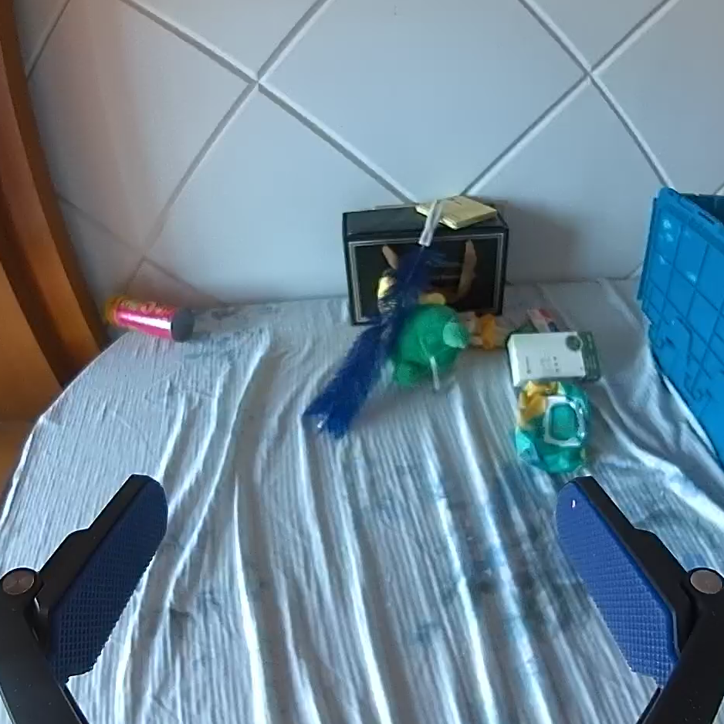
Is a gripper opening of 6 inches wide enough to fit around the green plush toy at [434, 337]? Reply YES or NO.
YES.
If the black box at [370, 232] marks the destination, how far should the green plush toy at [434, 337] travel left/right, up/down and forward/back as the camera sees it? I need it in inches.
left: 3.7, up: 6.9, forward: 3.0
